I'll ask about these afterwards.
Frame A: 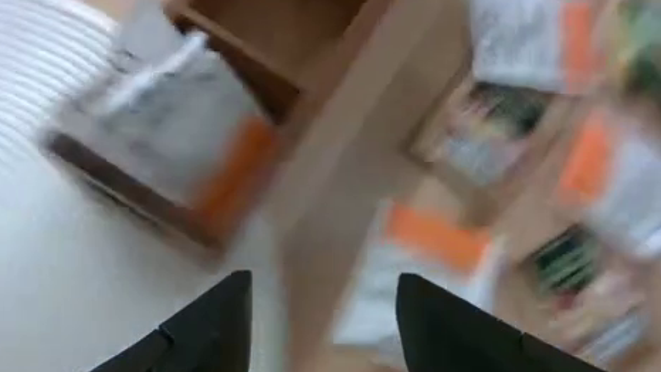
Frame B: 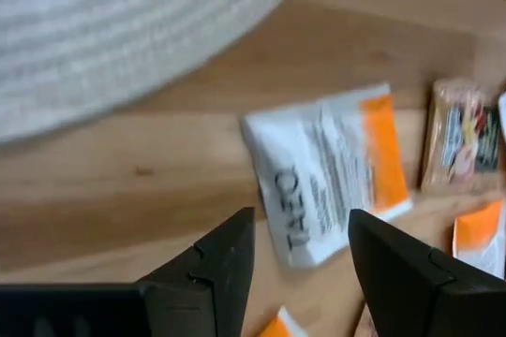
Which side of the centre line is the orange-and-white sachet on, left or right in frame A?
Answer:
left
